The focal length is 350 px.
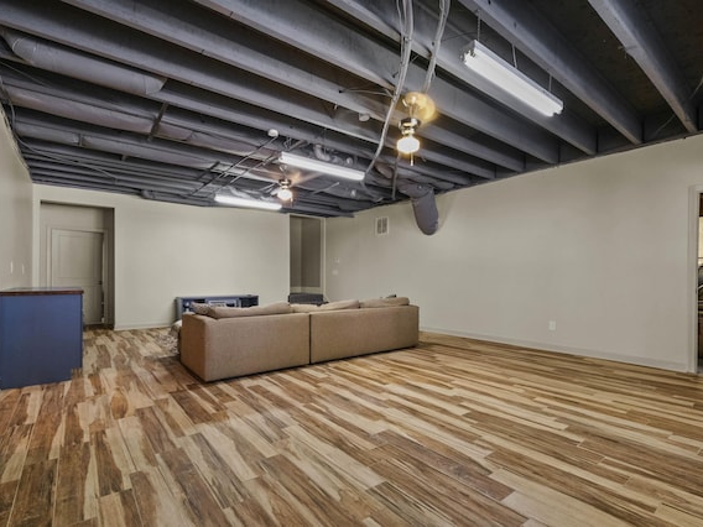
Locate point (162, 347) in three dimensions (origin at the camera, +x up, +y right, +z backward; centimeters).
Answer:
(-124, -280, -518)

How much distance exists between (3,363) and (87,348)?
187 cm

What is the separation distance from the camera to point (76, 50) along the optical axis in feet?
8.36

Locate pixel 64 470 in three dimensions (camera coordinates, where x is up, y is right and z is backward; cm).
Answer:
(-115, -159, -194)

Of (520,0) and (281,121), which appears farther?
(281,121)

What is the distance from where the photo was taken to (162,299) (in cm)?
706

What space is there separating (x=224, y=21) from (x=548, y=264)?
488cm

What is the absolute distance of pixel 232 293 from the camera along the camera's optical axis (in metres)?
7.92

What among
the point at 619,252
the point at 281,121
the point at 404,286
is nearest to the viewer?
the point at 281,121

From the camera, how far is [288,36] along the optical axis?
2.22 metres

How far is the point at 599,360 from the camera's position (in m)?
4.47

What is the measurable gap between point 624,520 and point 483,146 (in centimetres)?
395

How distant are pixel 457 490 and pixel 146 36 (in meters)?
3.46

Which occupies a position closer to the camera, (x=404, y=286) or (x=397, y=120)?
(x=397, y=120)

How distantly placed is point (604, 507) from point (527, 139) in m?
3.82

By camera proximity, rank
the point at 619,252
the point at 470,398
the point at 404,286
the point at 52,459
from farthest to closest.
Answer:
1. the point at 404,286
2. the point at 619,252
3. the point at 470,398
4. the point at 52,459

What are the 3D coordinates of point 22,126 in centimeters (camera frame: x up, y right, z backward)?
(141, -338, -359)

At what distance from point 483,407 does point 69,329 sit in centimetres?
409

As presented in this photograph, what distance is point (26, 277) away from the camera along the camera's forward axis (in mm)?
5348

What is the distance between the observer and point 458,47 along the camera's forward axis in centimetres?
257

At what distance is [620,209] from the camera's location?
14.6 ft

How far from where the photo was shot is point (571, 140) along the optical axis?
4023mm

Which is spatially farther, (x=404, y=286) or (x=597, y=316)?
(x=404, y=286)
